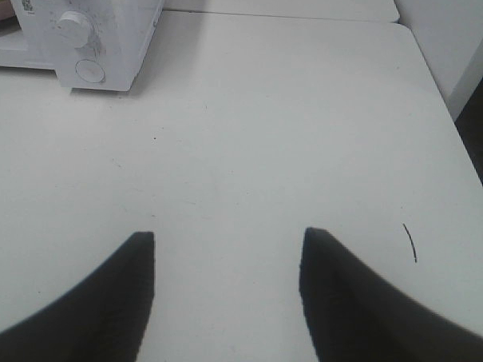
Operator: Hey, is the larger white power knob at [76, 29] at most 8.4 inches away from the gripper's fingertips if you measure in a straight line? Yes or no?
Robot: no
Operator: Which sideways move, left or right, lines the gripper up with the round white button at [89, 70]?
Robot: left
